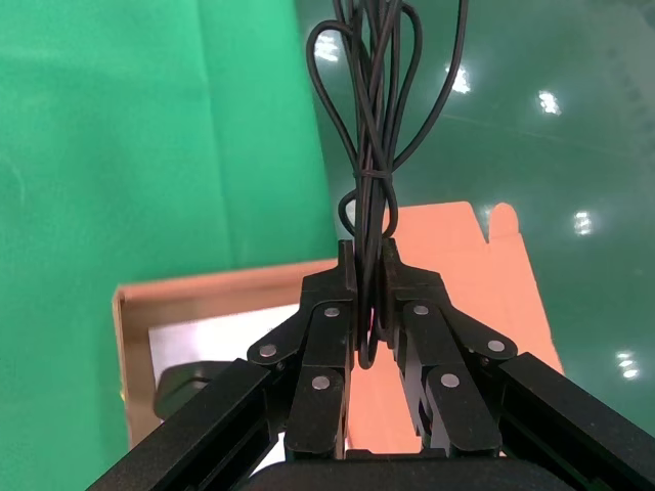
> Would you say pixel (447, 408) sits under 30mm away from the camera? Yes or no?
No
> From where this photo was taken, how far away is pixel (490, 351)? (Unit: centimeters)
About 9.9cm
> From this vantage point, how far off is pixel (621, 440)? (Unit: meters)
About 0.074m
